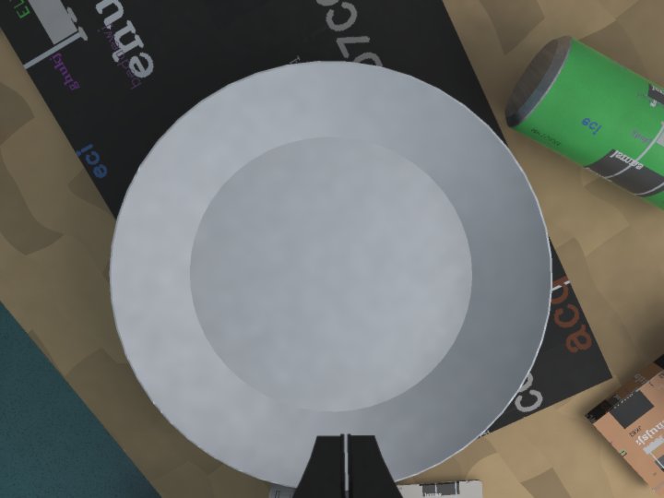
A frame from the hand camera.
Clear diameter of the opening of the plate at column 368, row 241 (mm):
254
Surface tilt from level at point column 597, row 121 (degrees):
21
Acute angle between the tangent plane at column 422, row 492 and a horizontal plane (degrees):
0
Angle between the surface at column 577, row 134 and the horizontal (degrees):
43
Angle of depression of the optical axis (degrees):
79
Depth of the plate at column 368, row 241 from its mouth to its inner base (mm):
28
